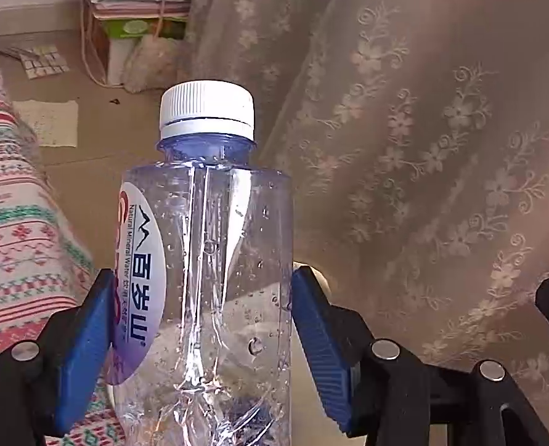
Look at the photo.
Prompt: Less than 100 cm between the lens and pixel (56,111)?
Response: yes

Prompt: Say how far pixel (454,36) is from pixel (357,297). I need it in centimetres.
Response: 39.1

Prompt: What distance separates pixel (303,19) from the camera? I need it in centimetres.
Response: 56.4

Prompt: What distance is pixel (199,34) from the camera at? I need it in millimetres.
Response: 728

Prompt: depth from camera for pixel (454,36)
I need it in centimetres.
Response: 37.3

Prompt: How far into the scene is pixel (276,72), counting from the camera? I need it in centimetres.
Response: 64.2

